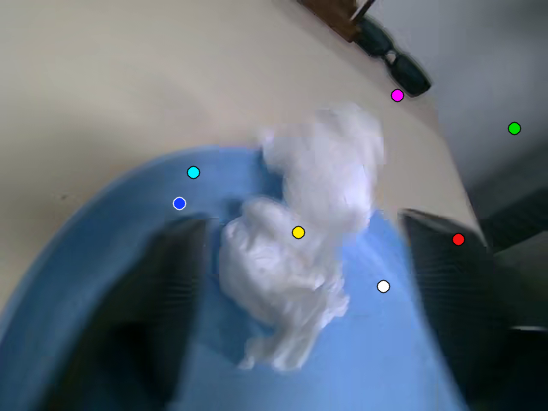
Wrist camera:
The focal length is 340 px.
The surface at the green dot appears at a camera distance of 832 millimetres.
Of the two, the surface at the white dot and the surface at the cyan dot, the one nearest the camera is the surface at the cyan dot.
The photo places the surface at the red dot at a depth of 79 millimetres.
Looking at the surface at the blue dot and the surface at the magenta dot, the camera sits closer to the surface at the blue dot.
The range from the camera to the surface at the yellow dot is 127 millimetres.
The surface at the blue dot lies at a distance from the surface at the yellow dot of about 49 millimetres.
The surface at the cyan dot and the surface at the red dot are 108 millimetres apart.
